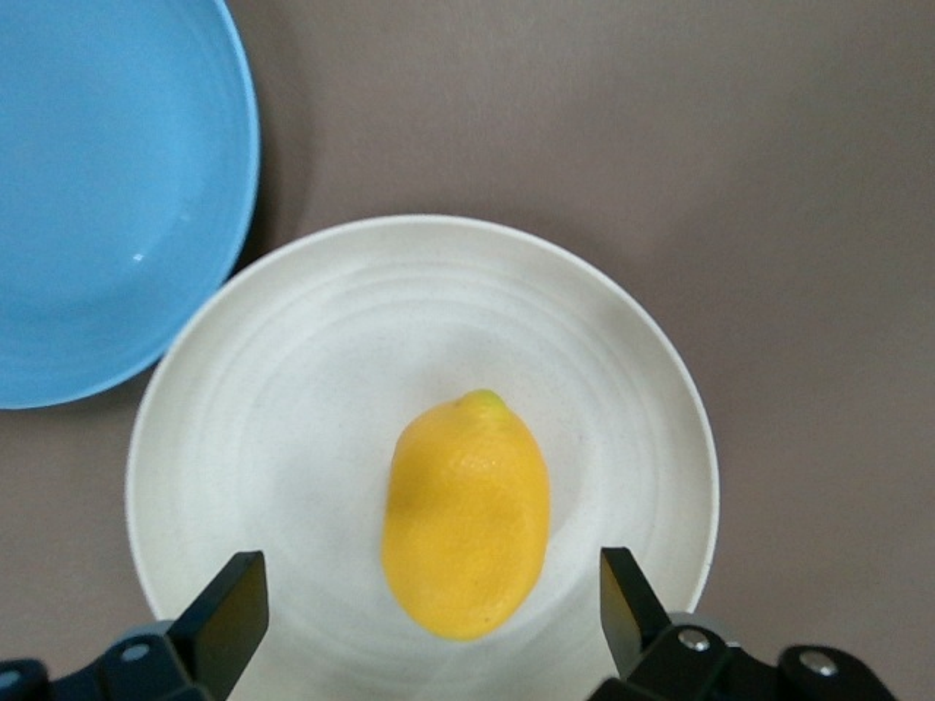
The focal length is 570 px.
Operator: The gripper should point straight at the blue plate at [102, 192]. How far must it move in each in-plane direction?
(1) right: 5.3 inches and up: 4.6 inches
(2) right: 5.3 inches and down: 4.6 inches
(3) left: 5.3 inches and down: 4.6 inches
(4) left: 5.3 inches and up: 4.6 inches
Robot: 4
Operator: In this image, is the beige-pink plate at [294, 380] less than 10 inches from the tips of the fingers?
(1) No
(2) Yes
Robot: 2
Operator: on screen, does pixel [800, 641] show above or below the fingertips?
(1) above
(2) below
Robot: 2
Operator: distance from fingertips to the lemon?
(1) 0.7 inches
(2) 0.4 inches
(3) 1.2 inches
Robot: 3
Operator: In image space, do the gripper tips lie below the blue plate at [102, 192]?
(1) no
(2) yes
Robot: 2
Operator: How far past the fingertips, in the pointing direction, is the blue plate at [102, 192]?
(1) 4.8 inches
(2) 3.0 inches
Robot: 2
